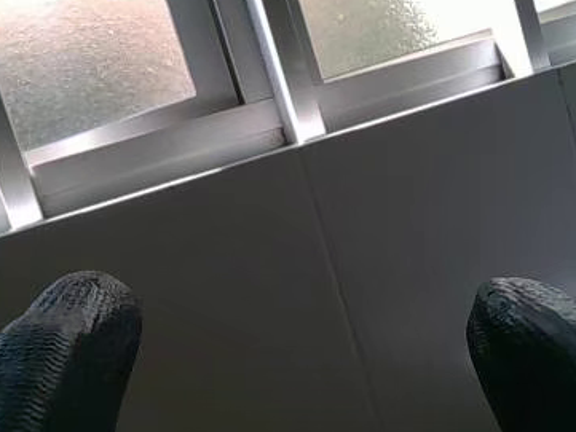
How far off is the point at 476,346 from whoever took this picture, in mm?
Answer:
99 millimeters
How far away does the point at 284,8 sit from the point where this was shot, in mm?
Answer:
438 millimeters
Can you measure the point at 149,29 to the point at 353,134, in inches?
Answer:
7.2 inches
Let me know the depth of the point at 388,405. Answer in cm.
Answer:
39.6 centimeters
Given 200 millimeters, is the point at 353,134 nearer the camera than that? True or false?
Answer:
False
